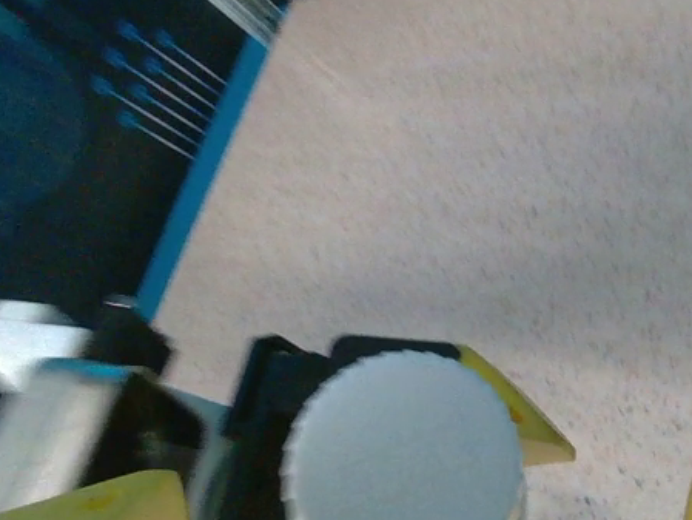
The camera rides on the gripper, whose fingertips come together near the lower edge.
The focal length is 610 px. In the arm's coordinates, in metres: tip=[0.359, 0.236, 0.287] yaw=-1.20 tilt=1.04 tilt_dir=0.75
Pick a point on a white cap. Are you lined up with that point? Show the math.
White cap: at (404, 486)
Going straight down, the gripper lands at: (458, 504)
Offset right in the picture ~ -0.008 m
Offset up in the picture ~ 0.003 m
Picture right, in the arm's axes = (cos(yaw), sin(yaw)) = (cos(-1.20), sin(-1.20)) = (0.362, -0.932)
Picture up, in the arm's axes = (-sin(yaw), cos(yaw)) = (0.932, 0.362)
Move = offset right * picture right + offset up * picture up = -0.008 * (0.362, -0.932) + 0.003 * (0.932, 0.362) = (0.000, 0.009) m
Goal = tip + move = (0.359, 0.236) + (0.000, 0.009) = (0.359, 0.245) m
Distance to move = sqrt(0.000**2 + 0.009**2) = 0.009 m
Lined up (within 0.02 m)? 0.009 < 0.02, so yes
